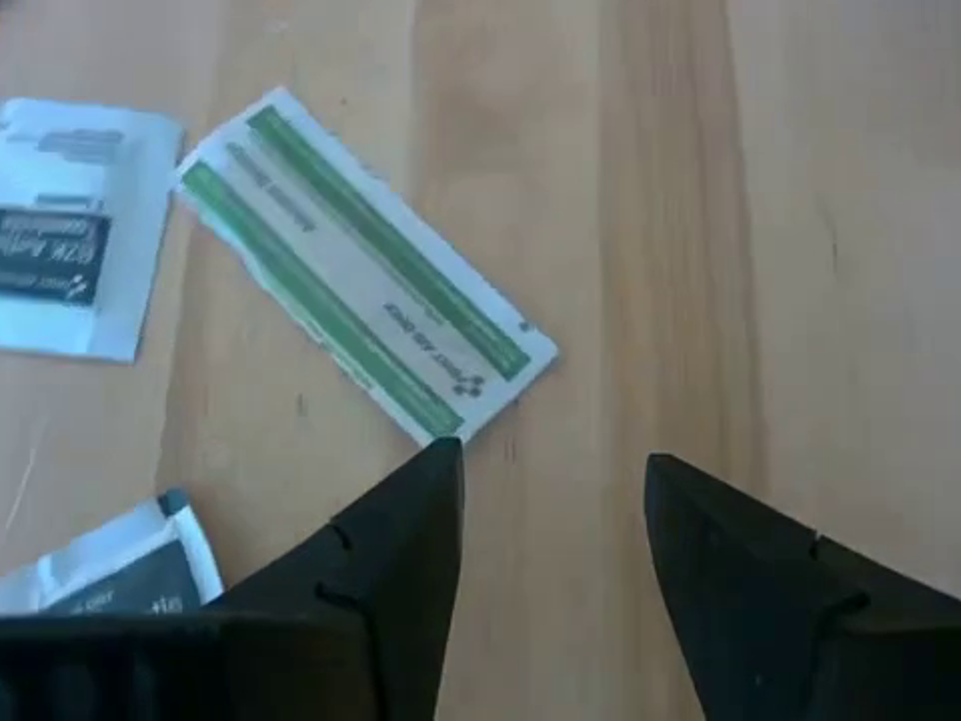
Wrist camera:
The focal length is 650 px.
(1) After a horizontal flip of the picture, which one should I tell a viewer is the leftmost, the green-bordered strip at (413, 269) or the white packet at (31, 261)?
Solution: The green-bordered strip.
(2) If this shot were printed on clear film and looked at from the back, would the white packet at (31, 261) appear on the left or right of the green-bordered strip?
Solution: Right.
